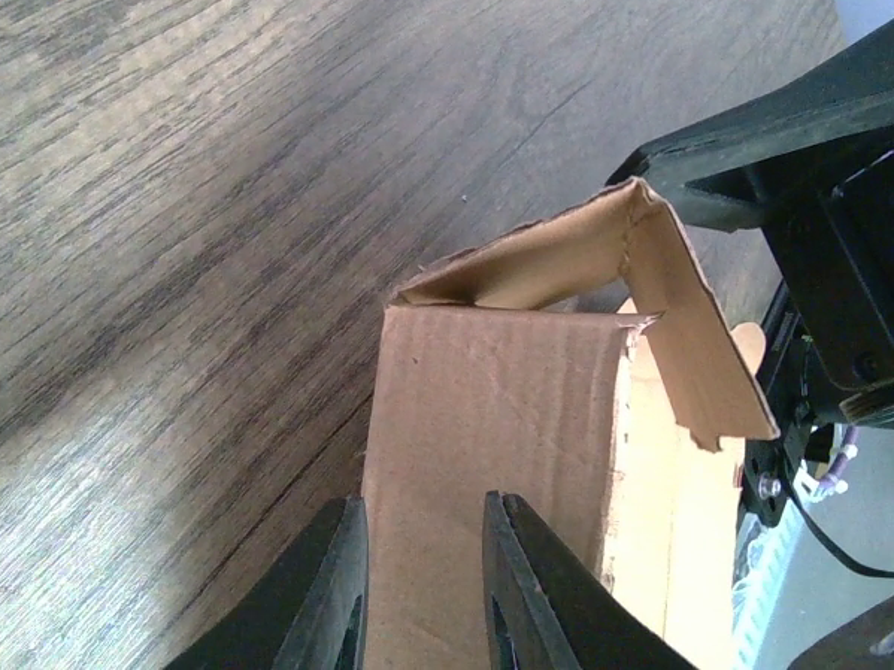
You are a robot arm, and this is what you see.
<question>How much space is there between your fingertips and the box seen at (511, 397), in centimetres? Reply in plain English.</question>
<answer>Approximately 2.6 centimeters.</answer>
